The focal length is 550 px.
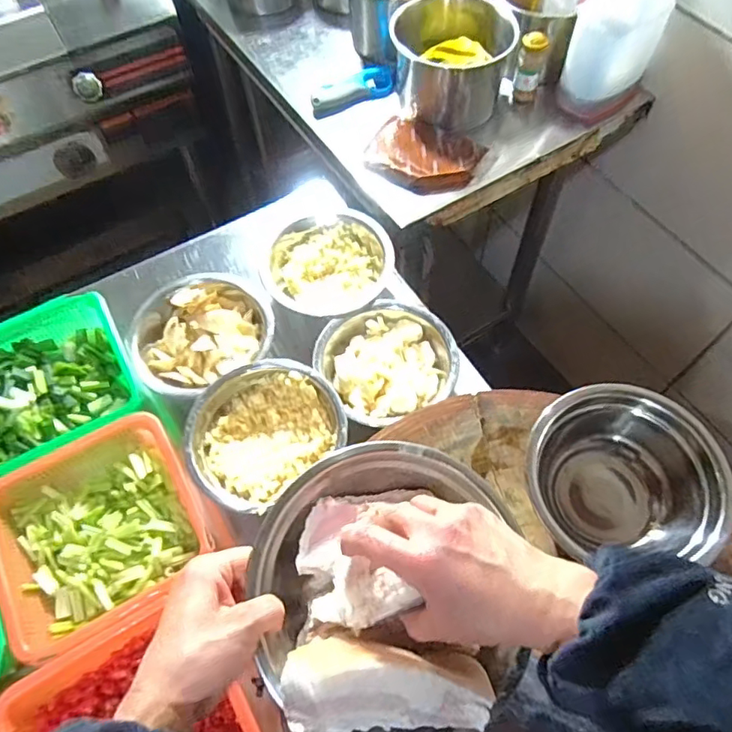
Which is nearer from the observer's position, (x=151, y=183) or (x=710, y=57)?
(x=710, y=57)

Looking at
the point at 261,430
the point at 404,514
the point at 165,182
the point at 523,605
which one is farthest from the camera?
the point at 165,182

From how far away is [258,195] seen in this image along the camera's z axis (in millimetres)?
1641

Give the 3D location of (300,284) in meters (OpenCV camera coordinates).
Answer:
(-0.079, -0.098, 0.675)

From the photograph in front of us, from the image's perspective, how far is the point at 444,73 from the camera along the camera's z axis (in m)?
0.780

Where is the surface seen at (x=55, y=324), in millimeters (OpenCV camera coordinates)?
(-351, -47, 639)

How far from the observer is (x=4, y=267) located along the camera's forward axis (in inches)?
63.35

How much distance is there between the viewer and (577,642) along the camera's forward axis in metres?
0.277

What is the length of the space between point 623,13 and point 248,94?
834 millimetres

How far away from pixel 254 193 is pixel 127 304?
1.028 m

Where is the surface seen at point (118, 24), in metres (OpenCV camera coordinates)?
(-0.474, -0.657, 1.085)

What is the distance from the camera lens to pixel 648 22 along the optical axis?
72.9 centimetres

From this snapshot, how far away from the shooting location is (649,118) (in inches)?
34.52

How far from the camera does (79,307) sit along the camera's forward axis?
0.642 metres

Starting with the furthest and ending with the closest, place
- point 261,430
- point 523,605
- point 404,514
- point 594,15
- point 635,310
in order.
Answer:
1. point 635,310
2. point 594,15
3. point 261,430
4. point 404,514
5. point 523,605

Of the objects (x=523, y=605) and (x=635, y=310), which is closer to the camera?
(x=523, y=605)

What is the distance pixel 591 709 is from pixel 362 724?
5.39 inches

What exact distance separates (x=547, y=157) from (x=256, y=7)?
59.5cm

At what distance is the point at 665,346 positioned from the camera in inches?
43.84

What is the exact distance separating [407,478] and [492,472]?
0.325ft

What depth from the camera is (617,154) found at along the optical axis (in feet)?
3.120

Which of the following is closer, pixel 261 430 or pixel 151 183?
pixel 261 430

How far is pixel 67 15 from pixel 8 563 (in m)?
1.005
